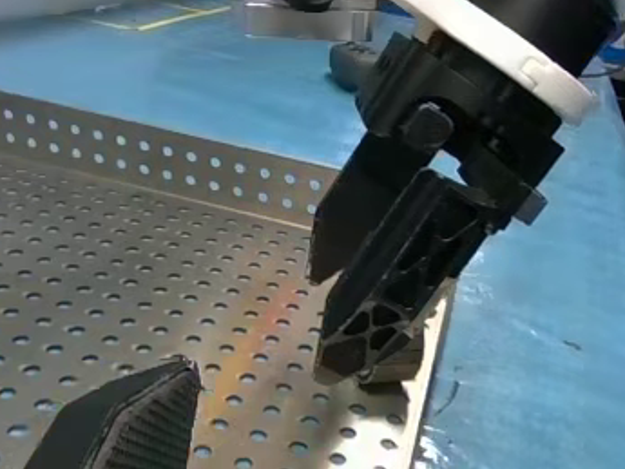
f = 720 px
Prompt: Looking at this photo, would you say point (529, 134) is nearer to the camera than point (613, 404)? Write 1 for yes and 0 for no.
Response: 1

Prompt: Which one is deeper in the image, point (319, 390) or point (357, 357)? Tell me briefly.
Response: Point (319, 390) lies farther out.

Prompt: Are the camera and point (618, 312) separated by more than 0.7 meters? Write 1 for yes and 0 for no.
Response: 0

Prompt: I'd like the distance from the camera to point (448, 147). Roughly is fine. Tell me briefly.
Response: Approximately 0.21 meters.

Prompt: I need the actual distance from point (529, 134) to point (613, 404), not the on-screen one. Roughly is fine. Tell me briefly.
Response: It comes to 0.15 meters.

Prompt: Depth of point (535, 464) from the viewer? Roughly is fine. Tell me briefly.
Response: About 0.25 meters.

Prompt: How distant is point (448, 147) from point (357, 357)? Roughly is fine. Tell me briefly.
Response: approx 0.07 meters

